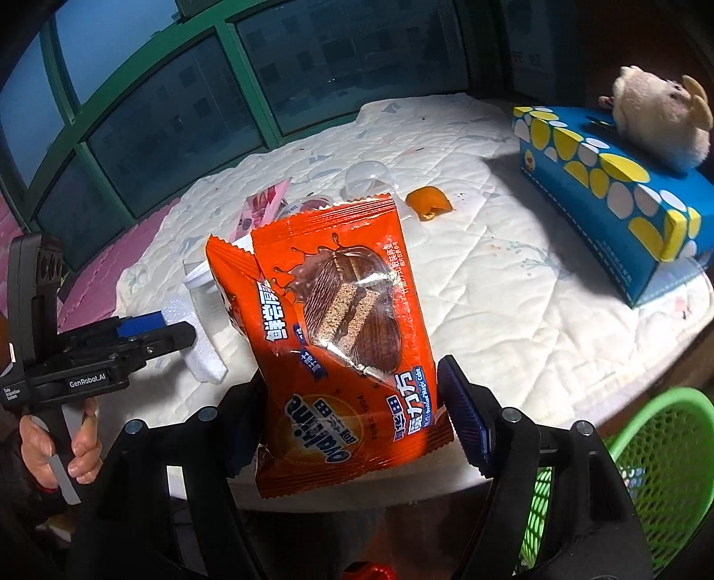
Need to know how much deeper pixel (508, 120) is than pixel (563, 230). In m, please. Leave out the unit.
0.207
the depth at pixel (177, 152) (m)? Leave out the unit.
0.611
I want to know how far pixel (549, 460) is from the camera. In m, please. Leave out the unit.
0.055
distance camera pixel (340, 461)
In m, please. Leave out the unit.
0.088
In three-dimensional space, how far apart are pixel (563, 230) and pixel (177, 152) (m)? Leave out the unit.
0.906
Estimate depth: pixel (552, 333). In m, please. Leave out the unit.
0.148
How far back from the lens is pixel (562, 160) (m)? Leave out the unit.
0.168
